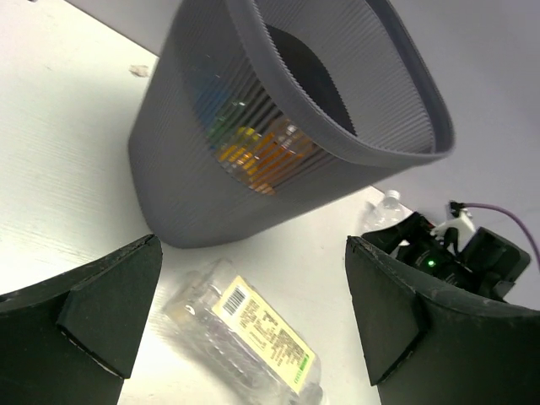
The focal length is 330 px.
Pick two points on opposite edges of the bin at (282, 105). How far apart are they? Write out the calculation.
True size ≈ 35.5 cm
Opposite edges: (129, 153), (409, 39)
Size in the image = √((409 − 129)² + (153 − 39)²) = 302 px
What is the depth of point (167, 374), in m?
0.362
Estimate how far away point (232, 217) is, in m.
0.331
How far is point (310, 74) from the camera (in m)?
0.439
